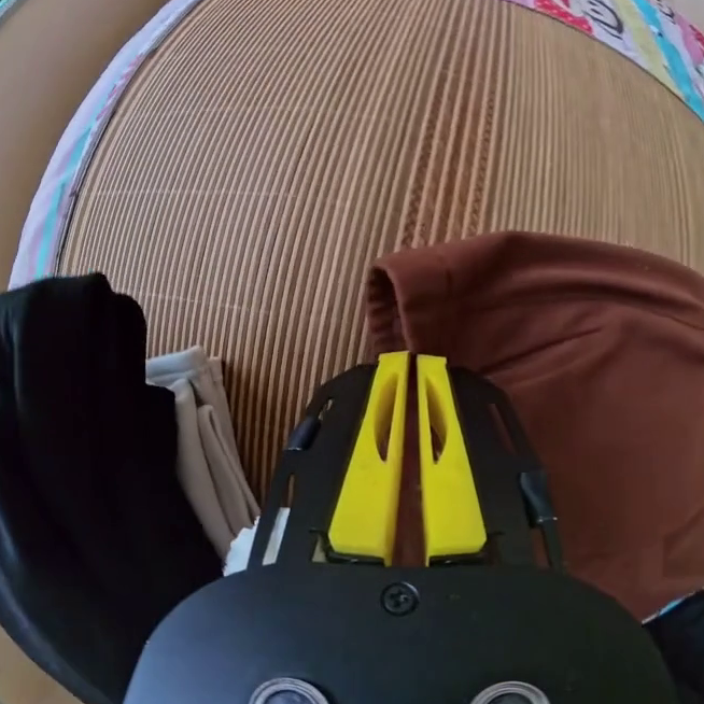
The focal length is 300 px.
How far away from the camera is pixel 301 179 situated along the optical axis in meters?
0.189

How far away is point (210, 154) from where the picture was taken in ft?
0.632

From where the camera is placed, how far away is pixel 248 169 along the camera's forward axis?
193 mm

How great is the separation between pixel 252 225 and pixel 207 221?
0.123 feet

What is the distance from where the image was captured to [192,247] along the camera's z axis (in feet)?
0.652

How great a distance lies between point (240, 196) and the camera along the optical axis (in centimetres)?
19.4

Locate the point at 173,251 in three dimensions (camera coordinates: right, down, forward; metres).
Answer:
(-0.132, -0.071, 0.198)

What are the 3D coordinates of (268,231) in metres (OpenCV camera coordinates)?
(-0.057, -0.078, 0.192)

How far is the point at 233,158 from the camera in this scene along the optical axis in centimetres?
19.3

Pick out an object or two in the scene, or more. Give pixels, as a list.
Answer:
- ribbed bamboo mat (346, 138)
- black garment (55, 461)
- brown pants (623, 362)

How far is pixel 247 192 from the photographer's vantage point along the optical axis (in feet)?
0.636

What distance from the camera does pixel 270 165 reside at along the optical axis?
19.2 cm
